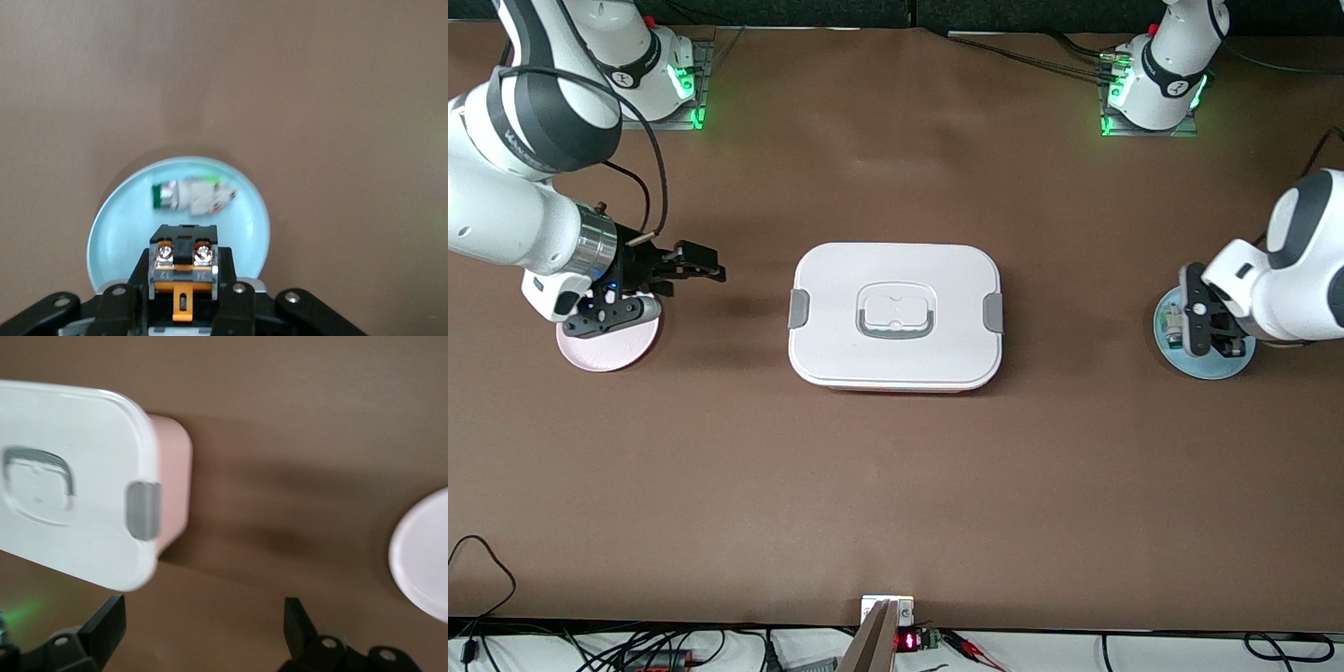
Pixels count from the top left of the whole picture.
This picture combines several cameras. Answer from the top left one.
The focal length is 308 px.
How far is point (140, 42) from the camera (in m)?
0.283
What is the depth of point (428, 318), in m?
0.456
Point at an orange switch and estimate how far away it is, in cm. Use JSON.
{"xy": [183, 269], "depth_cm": 13.1}
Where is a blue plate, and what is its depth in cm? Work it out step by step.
Pixel: (117, 225)
Edges: (90, 230), (267, 212)
Span in pixels = √((267 - 90)² + (230 - 212)²) = 178 px
Actual span ≈ 17.8 cm
Distance from the camera = focal length · actual span / span in pixels = 308 · 17.8 / 178 = 30.8 cm
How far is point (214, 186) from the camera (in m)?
0.288
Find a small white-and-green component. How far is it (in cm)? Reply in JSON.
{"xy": [192, 195], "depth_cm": 28.4}
